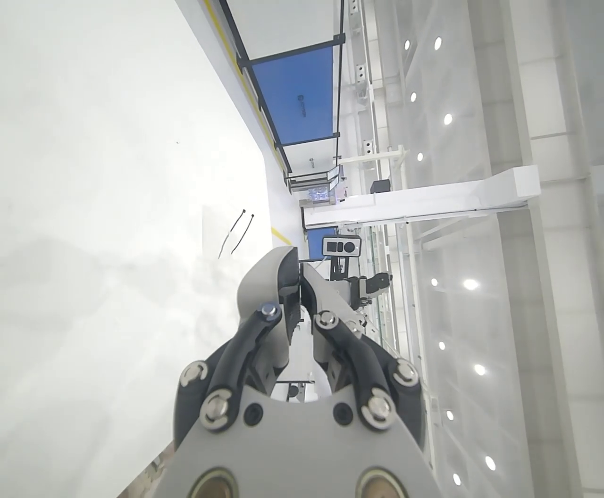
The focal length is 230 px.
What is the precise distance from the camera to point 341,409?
0.06 meters

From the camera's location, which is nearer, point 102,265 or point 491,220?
point 102,265

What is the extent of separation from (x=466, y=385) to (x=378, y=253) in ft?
8.96

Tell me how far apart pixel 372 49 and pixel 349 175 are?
2421 millimetres

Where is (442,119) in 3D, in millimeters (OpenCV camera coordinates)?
(2260, -2111, 3205)

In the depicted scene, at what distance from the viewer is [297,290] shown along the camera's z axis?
11.8 cm

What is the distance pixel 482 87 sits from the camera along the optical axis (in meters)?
2.47

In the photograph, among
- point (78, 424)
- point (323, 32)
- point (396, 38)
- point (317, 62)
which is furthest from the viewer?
point (396, 38)

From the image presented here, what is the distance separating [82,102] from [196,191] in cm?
17.8

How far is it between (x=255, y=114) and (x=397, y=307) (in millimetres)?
4574

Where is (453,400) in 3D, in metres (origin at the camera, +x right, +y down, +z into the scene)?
(2.650, 2.318, 3.472)

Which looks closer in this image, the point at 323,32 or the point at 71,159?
the point at 71,159

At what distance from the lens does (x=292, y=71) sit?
1.97 m

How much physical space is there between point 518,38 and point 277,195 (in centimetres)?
308.1

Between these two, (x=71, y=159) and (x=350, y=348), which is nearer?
(x=350, y=348)

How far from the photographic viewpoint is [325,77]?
2060 millimetres

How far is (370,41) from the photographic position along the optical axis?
4042 mm

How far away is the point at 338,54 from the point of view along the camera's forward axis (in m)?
1.97

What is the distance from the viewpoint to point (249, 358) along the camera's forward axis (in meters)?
0.08

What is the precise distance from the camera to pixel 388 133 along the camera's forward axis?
4.31 meters

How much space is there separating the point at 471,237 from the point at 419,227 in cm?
112.2

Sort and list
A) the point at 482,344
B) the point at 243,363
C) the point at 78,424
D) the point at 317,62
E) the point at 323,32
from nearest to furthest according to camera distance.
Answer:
the point at 243,363, the point at 78,424, the point at 323,32, the point at 317,62, the point at 482,344

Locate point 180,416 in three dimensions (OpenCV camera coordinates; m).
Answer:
(-0.032, 0.045, 0.062)
